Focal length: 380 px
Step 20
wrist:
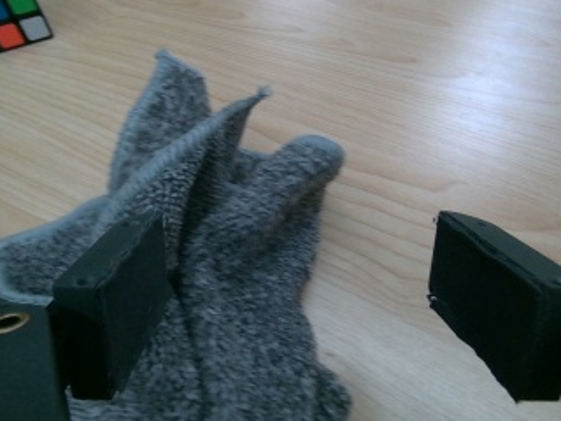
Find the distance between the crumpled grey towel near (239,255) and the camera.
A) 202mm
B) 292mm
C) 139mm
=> C) 139mm
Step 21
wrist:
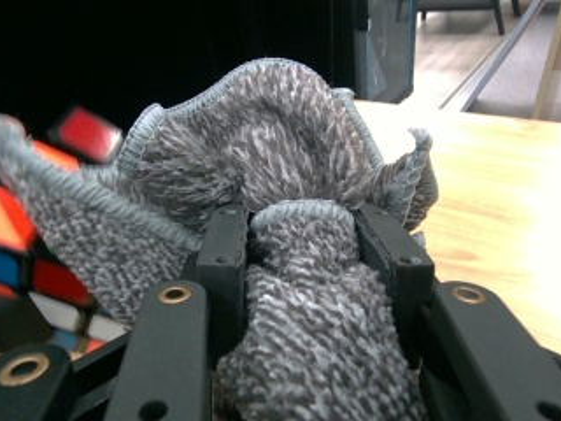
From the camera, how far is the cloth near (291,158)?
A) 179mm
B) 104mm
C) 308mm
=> B) 104mm
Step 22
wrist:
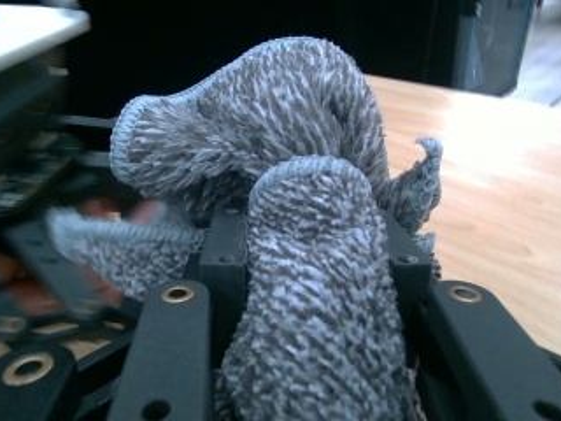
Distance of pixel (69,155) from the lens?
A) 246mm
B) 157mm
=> B) 157mm
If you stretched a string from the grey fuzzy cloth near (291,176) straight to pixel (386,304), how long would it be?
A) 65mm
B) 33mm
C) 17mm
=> B) 33mm
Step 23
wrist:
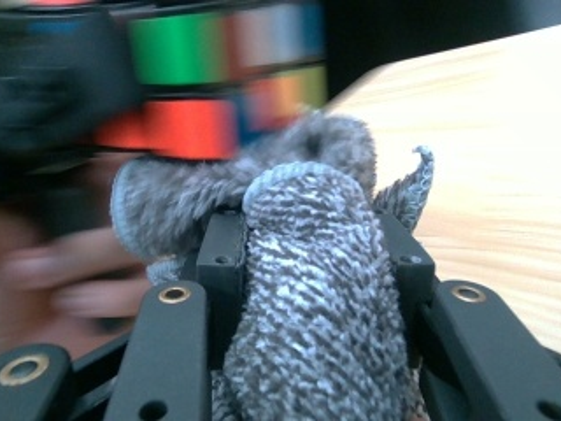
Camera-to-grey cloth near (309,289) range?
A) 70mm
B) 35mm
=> A) 70mm
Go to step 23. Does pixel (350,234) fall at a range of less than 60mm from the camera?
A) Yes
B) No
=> B) No
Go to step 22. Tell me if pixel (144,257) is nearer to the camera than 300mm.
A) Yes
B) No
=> A) Yes
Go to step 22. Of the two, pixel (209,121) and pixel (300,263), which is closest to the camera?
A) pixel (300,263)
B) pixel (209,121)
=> A) pixel (300,263)
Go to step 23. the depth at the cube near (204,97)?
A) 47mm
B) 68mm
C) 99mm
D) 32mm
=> C) 99mm
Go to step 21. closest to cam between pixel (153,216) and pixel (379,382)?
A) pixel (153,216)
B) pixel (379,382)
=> B) pixel (379,382)
